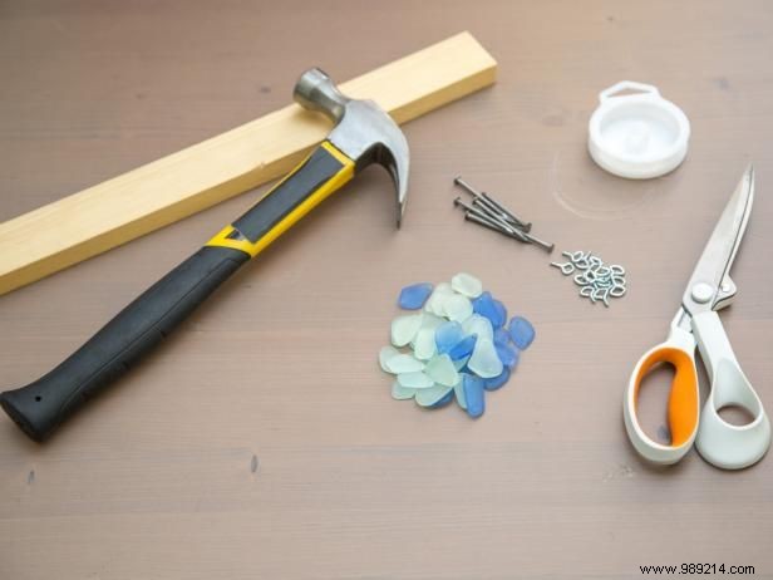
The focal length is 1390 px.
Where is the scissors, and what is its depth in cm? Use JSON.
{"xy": [713, 354], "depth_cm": 88.9}
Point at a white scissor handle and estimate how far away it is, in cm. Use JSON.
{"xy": [728, 394], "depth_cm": 88.3}
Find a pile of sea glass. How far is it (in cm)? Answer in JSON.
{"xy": [453, 344], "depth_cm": 92.3}
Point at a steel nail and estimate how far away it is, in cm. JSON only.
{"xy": [493, 205], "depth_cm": 98.9}
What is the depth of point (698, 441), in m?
0.876
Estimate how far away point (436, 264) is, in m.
0.970
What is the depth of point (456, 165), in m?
1.019
